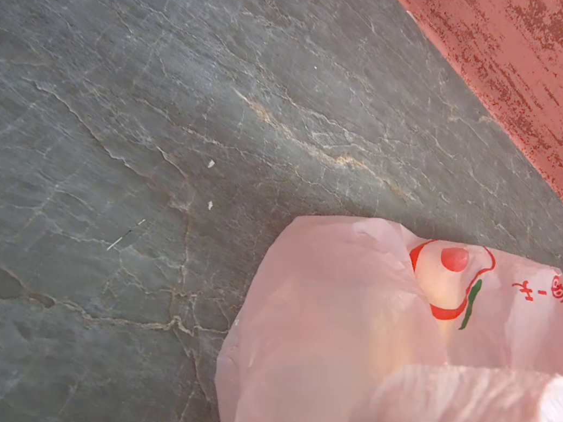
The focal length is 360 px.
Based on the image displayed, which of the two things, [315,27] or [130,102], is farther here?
[315,27]

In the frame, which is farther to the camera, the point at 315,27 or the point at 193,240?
the point at 315,27

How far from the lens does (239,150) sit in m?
0.284

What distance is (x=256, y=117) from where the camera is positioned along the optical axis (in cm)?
30.2

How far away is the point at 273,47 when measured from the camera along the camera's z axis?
340mm

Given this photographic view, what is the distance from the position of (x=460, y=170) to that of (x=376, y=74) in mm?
139

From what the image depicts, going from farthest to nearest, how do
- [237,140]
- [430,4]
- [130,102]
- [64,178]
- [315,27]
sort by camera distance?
[430,4]
[315,27]
[237,140]
[130,102]
[64,178]

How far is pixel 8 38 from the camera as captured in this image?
252 millimetres

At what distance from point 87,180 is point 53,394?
105 millimetres

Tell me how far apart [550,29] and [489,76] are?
9.0 centimetres

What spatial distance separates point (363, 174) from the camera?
0.327 meters

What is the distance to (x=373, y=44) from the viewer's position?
410mm

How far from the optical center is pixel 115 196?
238mm

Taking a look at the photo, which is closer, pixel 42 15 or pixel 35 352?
pixel 35 352

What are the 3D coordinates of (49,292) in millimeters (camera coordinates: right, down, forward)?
(-109, 39, 207)

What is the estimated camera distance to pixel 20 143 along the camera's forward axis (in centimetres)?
23.1

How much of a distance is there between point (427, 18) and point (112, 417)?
0.531m

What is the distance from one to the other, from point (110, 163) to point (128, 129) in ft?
0.083

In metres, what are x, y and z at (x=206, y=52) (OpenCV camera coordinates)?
(-0.051, -0.111, 0.307)

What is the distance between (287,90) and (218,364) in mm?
214

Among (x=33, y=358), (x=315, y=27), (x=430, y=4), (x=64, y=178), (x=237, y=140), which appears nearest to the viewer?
(x=33, y=358)

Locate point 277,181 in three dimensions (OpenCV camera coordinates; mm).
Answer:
(0, -20, 286)

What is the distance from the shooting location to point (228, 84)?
0.994 feet
